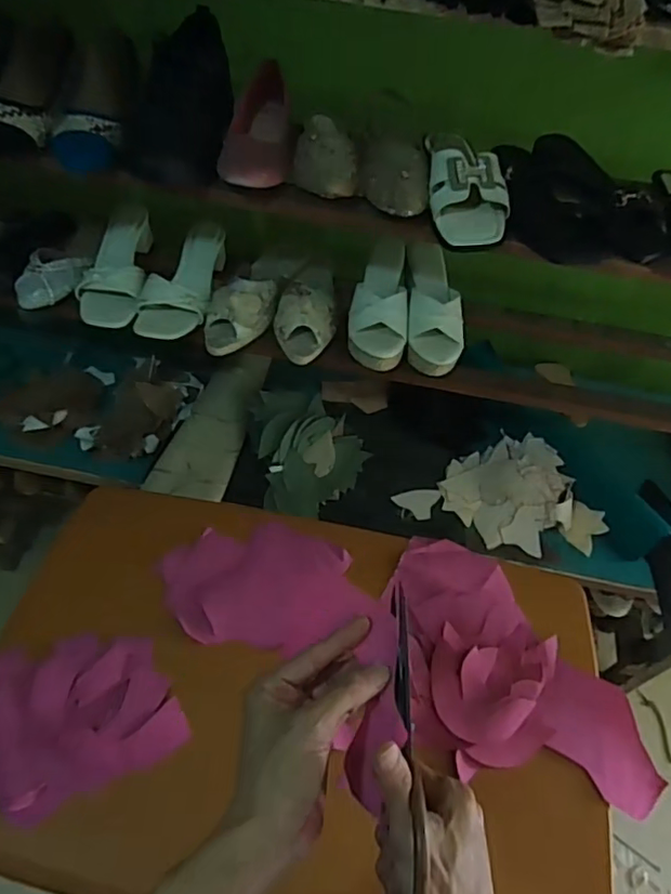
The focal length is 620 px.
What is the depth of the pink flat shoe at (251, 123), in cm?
73.6
